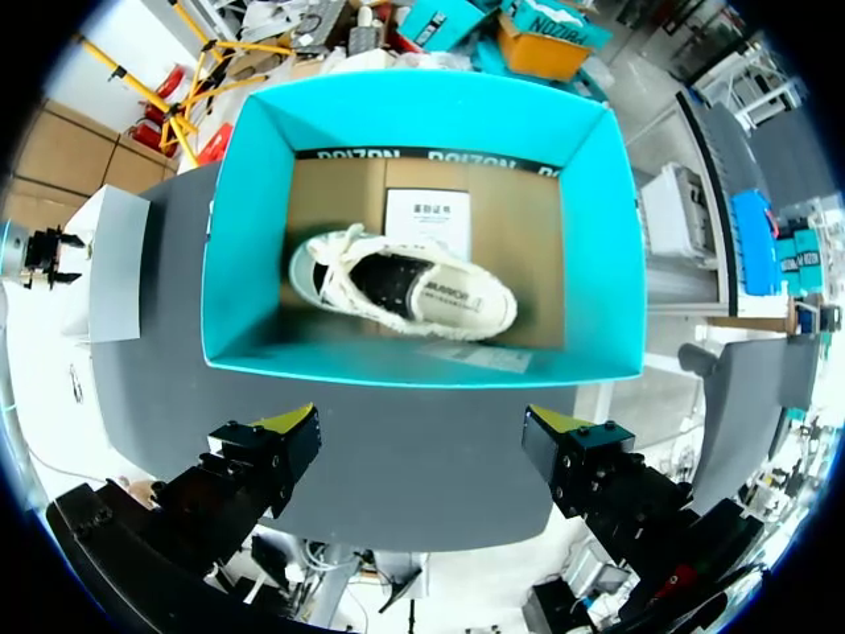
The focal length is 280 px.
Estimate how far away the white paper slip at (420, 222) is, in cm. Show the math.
Actual span ≈ 11.0 cm
Opposite edges: (385, 220), (471, 226)
Span in pixels = sqrt((471 - 385)^2 + (226 - 220)^2) = 86 px
Distance from the camera = focal length * actual span / span in pixels = 280 * 11.0 / 86 = 35.8 cm
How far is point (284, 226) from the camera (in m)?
0.335
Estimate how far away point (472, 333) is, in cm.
30.3
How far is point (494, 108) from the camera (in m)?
0.234
